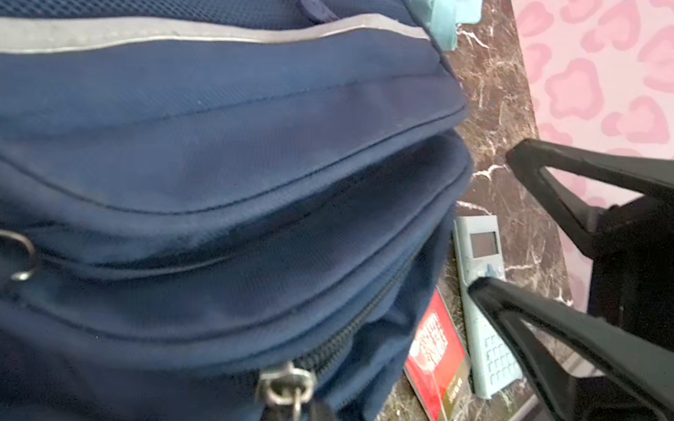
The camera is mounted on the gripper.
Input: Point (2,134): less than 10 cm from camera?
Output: Yes.
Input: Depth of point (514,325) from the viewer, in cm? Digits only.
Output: 17.3
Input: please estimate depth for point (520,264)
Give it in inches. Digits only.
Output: 22.3
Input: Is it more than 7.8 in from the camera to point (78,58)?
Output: No.
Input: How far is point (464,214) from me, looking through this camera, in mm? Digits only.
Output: 482
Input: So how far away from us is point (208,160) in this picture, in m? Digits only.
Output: 0.103
